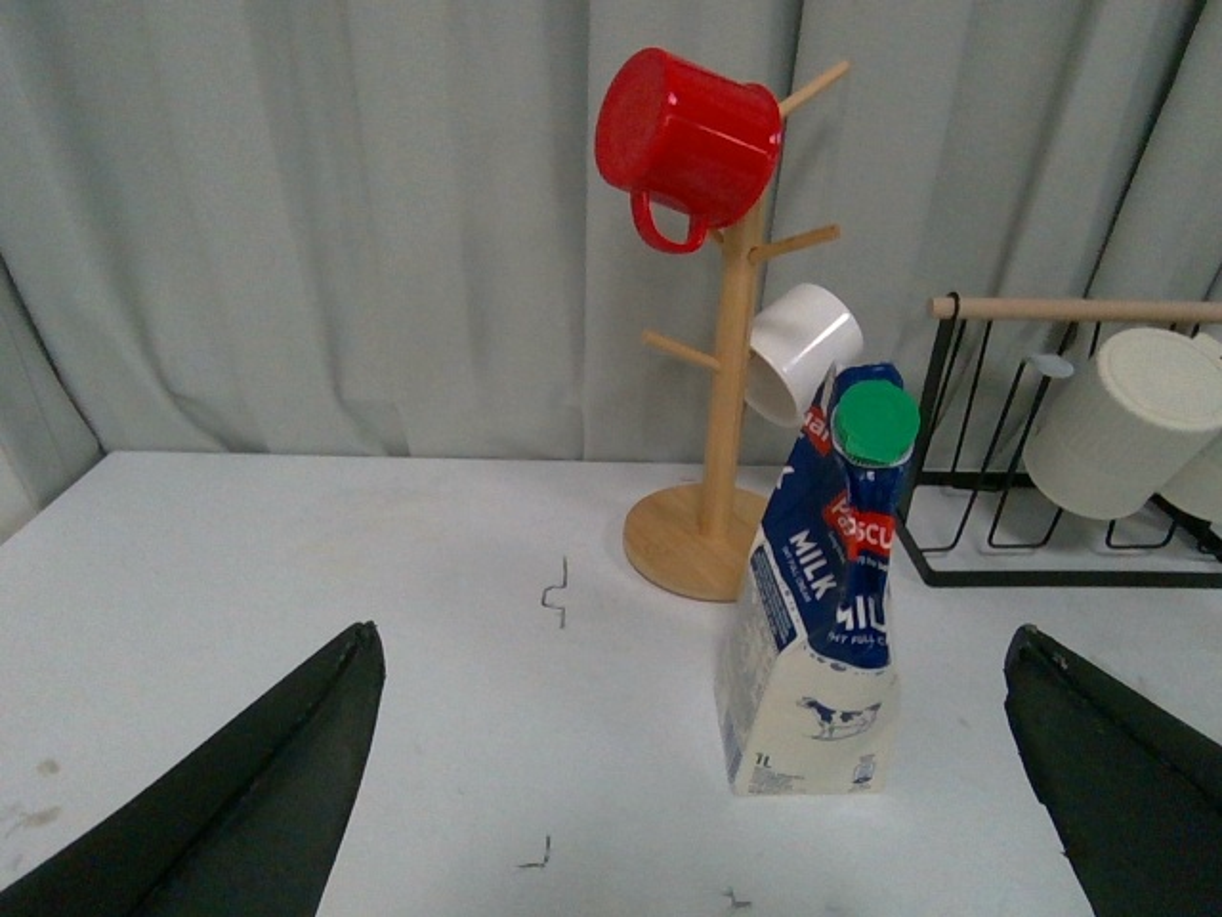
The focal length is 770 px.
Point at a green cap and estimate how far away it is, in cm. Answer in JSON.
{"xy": [875, 421], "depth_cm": 27.8}
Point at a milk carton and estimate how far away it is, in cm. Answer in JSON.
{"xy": [808, 686], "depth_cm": 31.8}
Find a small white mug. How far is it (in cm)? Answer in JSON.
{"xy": [1138, 411], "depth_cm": 41.2}
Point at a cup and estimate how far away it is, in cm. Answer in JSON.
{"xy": [684, 134], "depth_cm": 35.2}
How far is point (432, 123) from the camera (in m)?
0.47
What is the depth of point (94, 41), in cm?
45.1
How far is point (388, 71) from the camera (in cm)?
44.8
